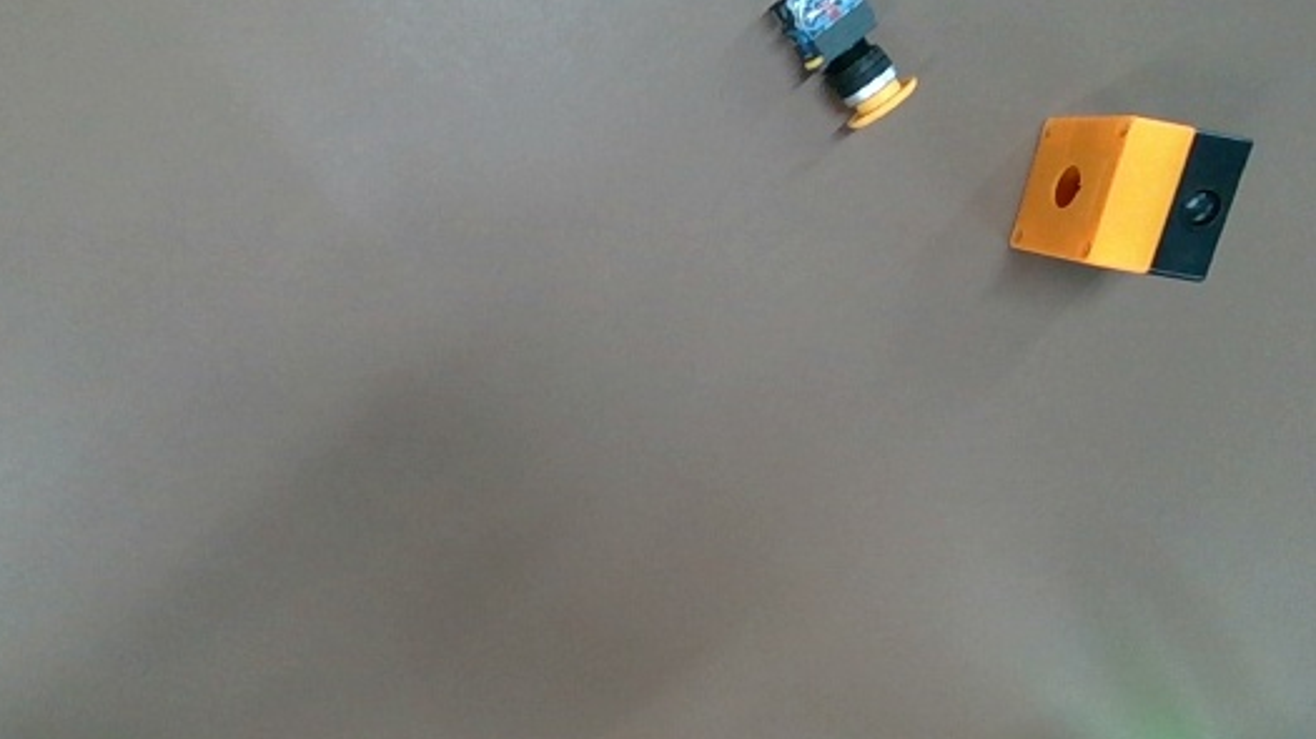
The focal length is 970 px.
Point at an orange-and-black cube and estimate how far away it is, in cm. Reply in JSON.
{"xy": [1129, 196], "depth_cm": 46.6}
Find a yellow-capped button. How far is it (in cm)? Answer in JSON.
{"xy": [846, 48], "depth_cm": 48.1}
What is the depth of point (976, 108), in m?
0.522
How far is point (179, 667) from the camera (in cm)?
58.0
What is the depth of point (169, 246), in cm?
51.0
